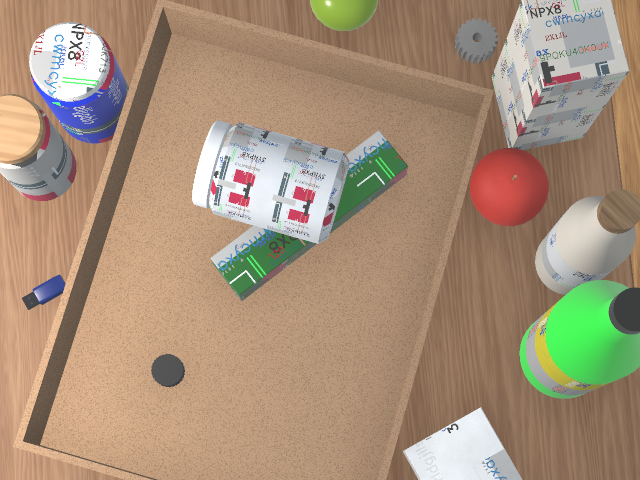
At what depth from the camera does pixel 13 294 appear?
1268 millimetres

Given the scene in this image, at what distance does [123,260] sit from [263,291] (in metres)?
0.13

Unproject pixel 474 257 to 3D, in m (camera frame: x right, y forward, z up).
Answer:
(0.137, 1.273, -0.016)

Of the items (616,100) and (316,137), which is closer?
(316,137)

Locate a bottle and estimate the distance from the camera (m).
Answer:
(588, 241), 1.102 m

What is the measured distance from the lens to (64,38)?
1.16 m

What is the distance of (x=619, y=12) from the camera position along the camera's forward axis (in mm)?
2124

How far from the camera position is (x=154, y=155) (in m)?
1.29

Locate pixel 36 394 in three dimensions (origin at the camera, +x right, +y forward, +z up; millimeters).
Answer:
(-233, 1177, -127)

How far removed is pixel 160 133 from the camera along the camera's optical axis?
1291 millimetres

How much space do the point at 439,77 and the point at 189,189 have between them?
9.64 inches

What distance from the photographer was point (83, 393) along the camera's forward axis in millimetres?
1249

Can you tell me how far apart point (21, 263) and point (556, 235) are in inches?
18.57

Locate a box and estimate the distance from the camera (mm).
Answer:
[557, 70], 1090 mm

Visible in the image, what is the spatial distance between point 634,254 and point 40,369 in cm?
111.4

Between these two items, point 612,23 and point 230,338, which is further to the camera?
point 230,338

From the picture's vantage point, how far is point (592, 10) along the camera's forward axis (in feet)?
3.60

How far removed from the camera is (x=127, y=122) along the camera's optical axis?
1.23m

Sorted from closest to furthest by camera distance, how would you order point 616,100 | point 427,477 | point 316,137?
point 427,477 < point 316,137 < point 616,100
